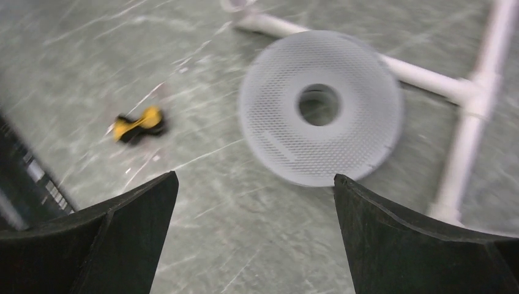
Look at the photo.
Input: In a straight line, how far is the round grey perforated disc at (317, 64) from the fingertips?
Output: approximately 23.4cm
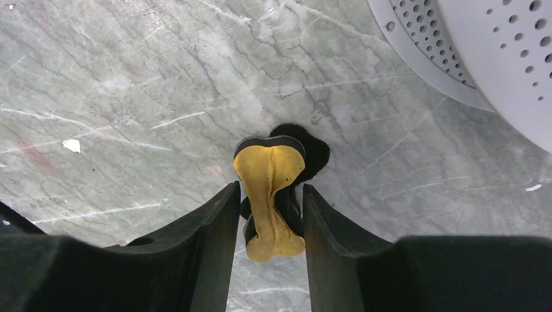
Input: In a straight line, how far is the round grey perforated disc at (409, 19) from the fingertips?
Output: approximately 10.2cm
